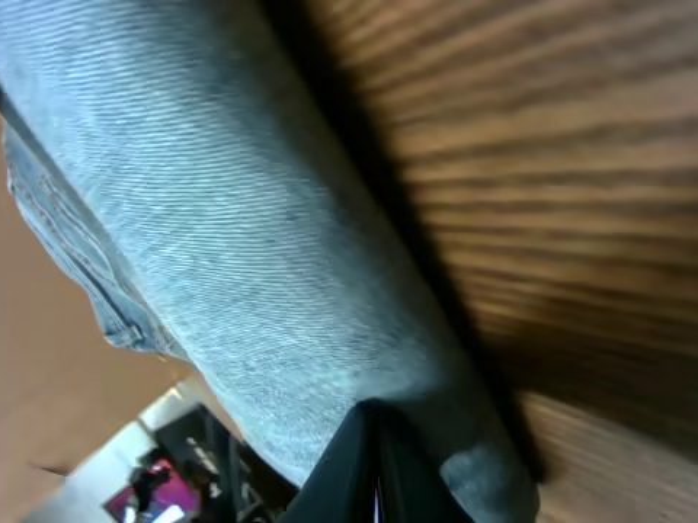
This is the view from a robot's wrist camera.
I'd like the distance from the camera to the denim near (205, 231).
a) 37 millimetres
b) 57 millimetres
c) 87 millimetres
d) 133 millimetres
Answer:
c
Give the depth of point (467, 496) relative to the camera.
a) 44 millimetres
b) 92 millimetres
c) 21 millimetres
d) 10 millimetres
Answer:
b
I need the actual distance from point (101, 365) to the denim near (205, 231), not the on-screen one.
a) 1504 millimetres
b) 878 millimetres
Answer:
b
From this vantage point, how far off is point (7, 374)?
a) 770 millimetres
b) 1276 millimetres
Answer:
a
